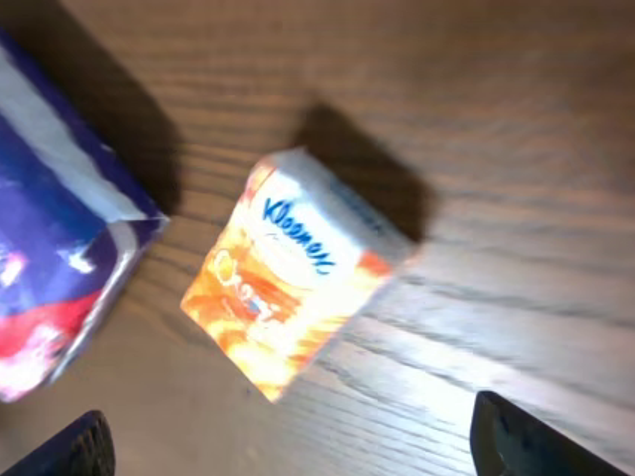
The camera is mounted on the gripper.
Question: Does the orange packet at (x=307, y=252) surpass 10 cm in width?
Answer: No.

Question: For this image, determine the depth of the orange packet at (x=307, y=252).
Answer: Approximately 0.143 m.

